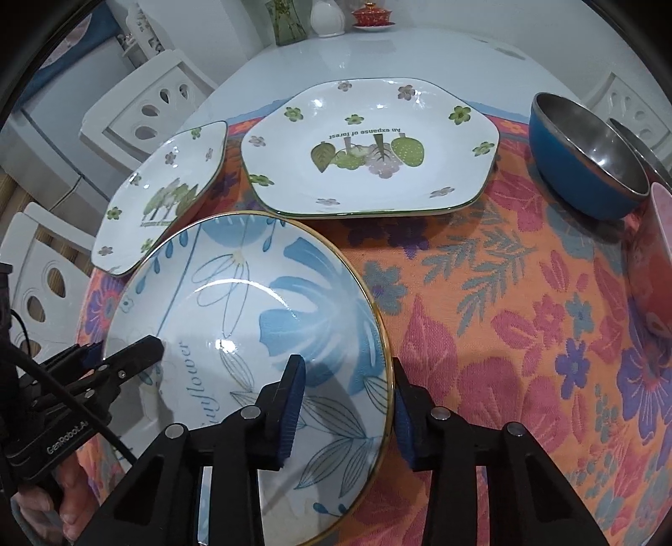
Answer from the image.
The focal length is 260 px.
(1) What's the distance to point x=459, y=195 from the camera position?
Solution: Its depth is about 122mm.
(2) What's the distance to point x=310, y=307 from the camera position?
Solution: Its depth is about 132mm.
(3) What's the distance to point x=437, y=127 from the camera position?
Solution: Its depth is about 170mm.
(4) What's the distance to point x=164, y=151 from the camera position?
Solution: Its depth is about 224mm.
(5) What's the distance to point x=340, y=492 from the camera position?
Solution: Its depth is about 88mm.
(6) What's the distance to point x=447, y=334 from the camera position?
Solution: Its depth is about 125mm.
